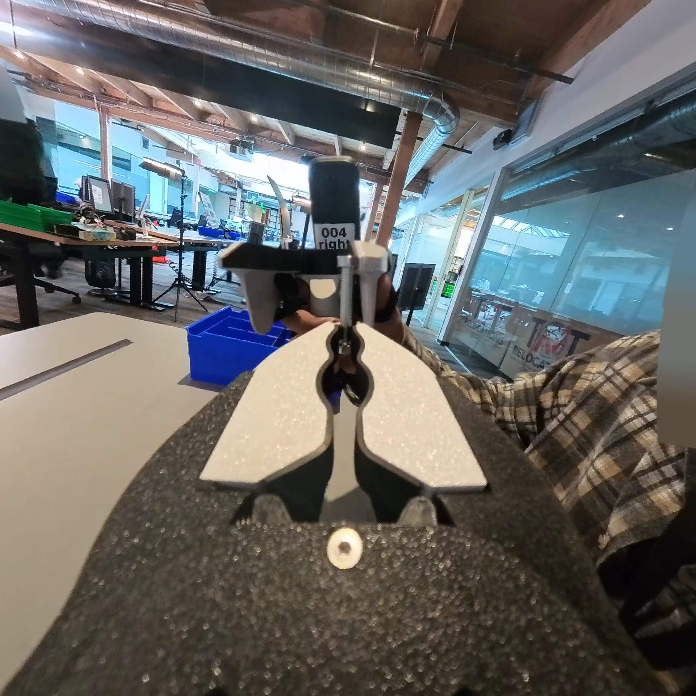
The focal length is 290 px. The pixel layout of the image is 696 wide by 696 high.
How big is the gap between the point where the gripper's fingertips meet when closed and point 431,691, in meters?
0.120

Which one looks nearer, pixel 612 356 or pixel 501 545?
pixel 501 545

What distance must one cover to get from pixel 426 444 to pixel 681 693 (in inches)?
12.97

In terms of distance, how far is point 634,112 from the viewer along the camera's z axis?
2.112 m

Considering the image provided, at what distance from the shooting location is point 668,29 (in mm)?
1832

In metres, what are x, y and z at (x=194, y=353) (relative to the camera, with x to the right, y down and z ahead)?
(-0.274, 0.010, 0.522)

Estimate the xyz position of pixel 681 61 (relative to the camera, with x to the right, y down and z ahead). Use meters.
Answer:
(1.956, -1.682, 1.712)

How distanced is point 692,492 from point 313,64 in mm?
4180

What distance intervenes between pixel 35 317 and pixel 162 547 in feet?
9.517

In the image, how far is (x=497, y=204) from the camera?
3757 mm

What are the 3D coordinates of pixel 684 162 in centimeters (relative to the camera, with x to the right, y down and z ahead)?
(257.5, -142.0, 223.7)

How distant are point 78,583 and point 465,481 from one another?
0.239ft

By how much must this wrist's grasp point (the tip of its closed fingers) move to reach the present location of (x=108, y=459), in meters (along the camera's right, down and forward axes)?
(-0.281, 0.141, 0.200)

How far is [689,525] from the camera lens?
223 millimetres

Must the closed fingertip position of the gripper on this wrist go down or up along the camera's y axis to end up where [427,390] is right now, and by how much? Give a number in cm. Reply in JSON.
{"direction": "down", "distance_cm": 2.3}

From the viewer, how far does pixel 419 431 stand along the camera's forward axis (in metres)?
0.076

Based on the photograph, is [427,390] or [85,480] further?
[85,480]

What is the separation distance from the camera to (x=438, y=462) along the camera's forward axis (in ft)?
0.224

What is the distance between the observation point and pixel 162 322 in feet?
9.044

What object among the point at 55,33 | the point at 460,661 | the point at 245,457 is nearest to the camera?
the point at 460,661

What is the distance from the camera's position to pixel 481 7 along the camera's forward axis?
2.575 metres

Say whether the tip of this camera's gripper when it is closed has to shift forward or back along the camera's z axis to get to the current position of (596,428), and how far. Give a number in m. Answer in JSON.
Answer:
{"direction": "forward", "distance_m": 0.178}

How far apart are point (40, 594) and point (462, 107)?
4500 mm

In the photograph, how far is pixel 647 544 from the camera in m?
0.242

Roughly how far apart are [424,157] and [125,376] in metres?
4.896

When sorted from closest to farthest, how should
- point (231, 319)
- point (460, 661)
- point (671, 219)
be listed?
point (460, 661), point (231, 319), point (671, 219)

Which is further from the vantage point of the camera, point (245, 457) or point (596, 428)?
point (596, 428)
